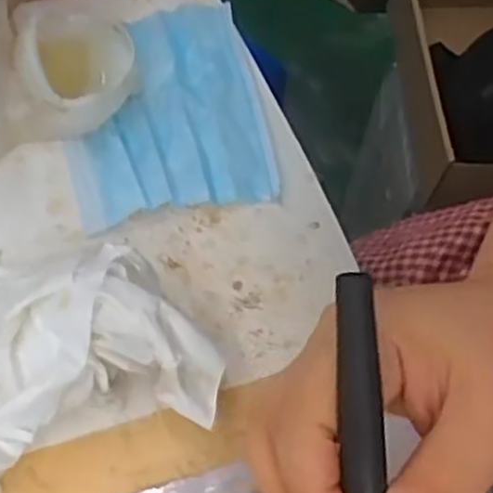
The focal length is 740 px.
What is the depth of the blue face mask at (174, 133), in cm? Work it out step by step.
Opposite edges: (156, 12), (193, 206)
Real size: about 12.0 cm
Apparent size = sqrt((193 - 156)^2 + (206 - 12)^2) = 197 px
Depth = focal length * real size / apparent size = 740 * 12.0 / 197 = 45.1 cm
